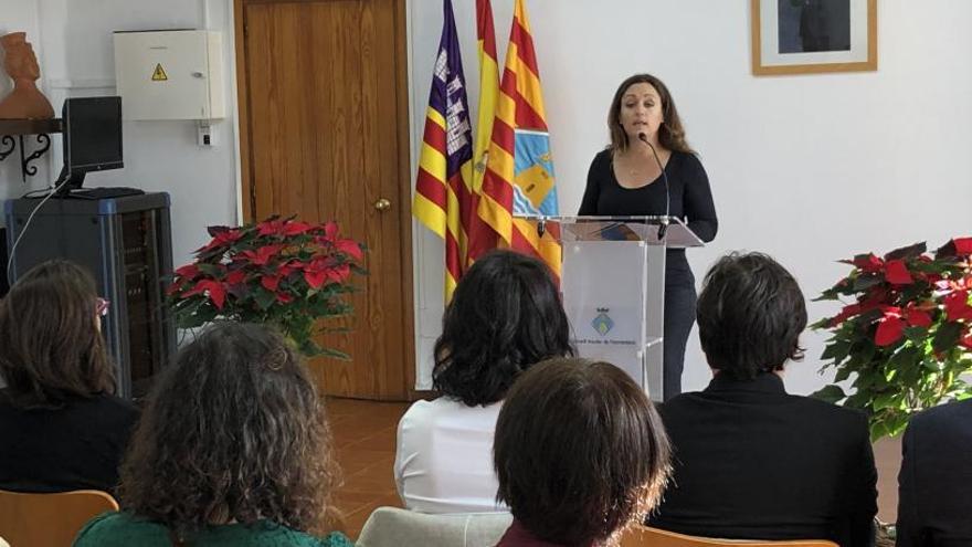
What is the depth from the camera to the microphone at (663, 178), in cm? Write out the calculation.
Edges: (641, 132), (663, 238)
Physical size parallel to the image plane: about 36.4 cm
Size in the image = sqrt((663 - 641)^2 + (238 - 132)^2) = 108 px
Focal length: about 1250 px
Distance = focal length * physical size / size in the image = 1250 * 36.4 / 108 = 421.3 cm
